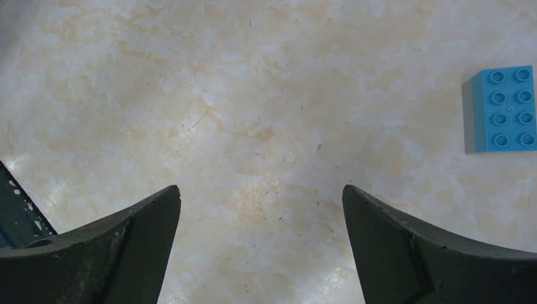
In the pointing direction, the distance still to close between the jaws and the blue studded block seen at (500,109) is 3.0 in.
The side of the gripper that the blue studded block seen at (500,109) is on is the right.
